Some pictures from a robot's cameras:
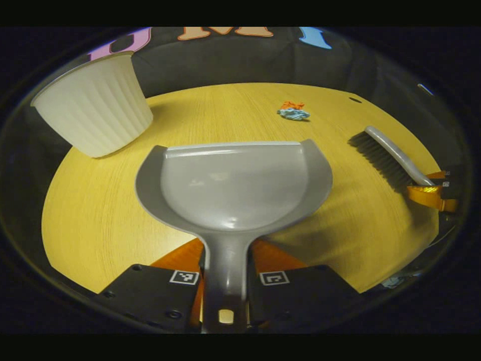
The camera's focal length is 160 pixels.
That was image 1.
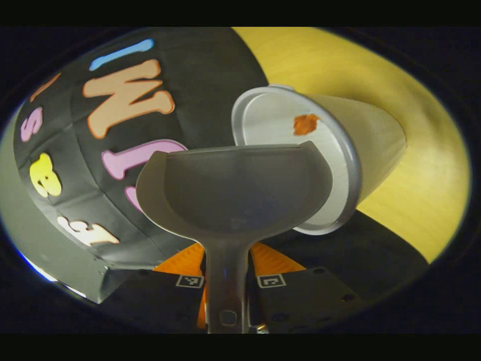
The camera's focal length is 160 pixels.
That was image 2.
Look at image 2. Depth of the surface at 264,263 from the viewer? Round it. around 4 in
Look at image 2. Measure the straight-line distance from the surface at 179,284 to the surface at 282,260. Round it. around 3 in
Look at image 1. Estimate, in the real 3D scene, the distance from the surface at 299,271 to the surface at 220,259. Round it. around 2 in
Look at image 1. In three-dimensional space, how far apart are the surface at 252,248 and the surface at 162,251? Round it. around 4 in
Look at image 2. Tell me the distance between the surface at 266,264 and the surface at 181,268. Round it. around 2 in
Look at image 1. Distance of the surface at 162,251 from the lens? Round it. around 6 in
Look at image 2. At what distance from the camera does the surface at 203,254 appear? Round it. around 4 in
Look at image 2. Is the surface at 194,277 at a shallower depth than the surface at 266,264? yes
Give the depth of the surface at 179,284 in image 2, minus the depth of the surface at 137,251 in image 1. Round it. -3 in
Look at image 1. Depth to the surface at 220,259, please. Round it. around 4 in
